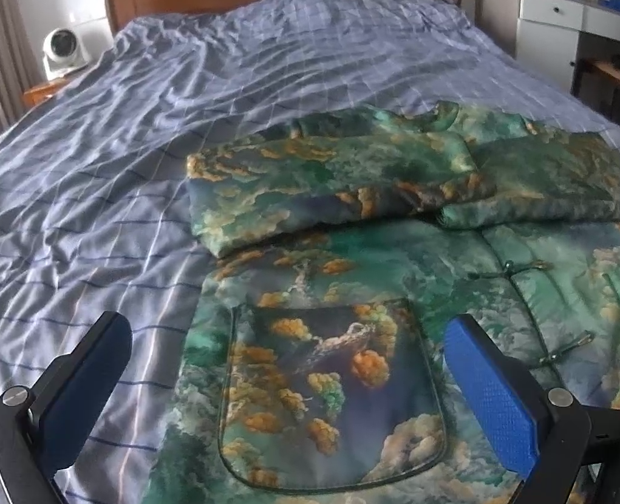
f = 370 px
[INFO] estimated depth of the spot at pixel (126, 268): 14 in
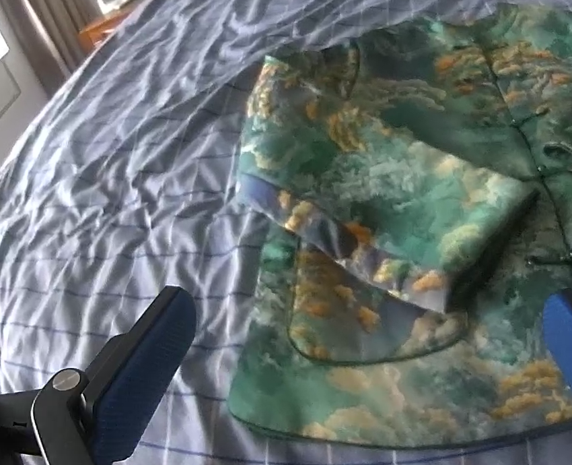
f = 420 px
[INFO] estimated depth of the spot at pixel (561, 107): 15 in
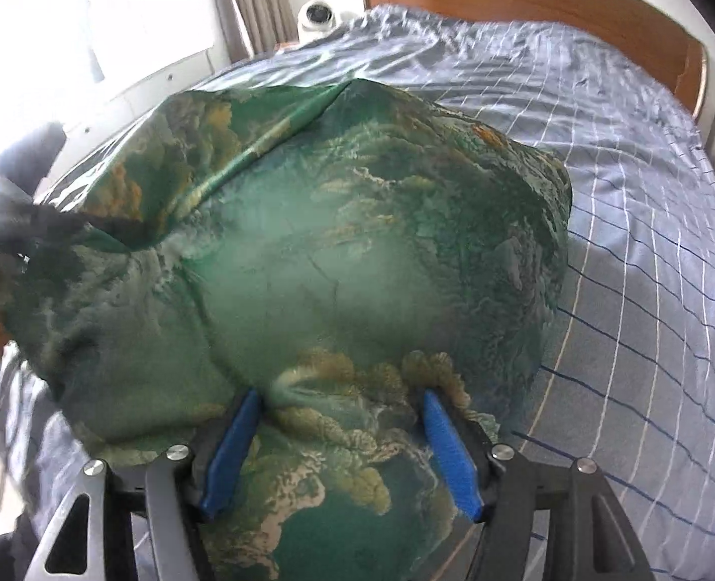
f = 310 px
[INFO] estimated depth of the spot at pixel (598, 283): 8 in
